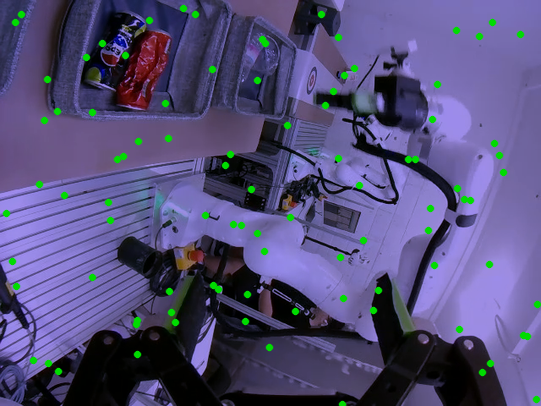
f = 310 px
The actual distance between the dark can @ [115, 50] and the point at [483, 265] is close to 325.4 centimetres.
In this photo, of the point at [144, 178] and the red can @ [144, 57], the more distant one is the point at [144, 178].
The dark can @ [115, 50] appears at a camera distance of 32.7 centimetres.
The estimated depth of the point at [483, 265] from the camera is 251.1 centimetres.
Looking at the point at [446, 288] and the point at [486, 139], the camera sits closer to the point at [486, 139].
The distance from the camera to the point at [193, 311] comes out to 12.0 centimetres.
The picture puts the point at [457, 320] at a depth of 258.1 centimetres.
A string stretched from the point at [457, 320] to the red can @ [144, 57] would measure 331.3 centimetres.
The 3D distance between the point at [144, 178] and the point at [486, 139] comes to 328.8 centimetres.
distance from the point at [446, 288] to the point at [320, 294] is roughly 317.7 centimetres
